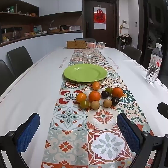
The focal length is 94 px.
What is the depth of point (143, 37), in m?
1.45
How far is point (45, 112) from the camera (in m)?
0.27
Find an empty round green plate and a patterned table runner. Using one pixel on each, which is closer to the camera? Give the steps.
Empty round green plate: pixel (85, 72), depth ≈ 48.6 cm
Patterned table runner: pixel (103, 116), depth ≈ 25.6 cm
Compare the depths: 25.6 < 48.6
Closer to the camera: patterned table runner
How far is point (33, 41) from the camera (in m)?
1.39
